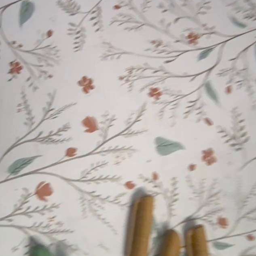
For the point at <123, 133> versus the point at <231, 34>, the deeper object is the point at <231, 34>.
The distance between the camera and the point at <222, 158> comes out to 31 cm.
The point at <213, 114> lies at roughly 32 cm from the camera.
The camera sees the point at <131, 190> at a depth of 25 cm.
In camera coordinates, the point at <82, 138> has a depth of 25 cm.
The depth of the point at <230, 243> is 28 cm.
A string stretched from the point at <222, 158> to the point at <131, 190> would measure 11 cm.
